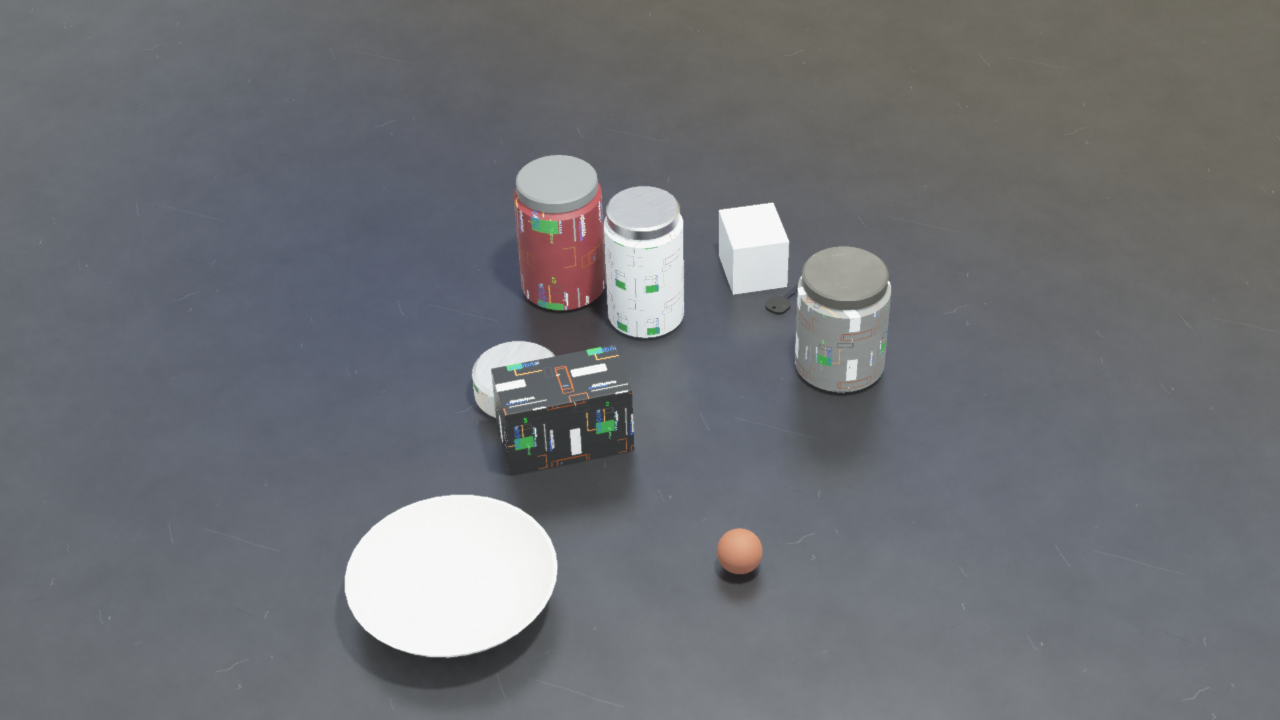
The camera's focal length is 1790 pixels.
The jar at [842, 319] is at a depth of 1.68 m.
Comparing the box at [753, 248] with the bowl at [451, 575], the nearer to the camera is the bowl.
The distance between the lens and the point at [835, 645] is 1.52 m.
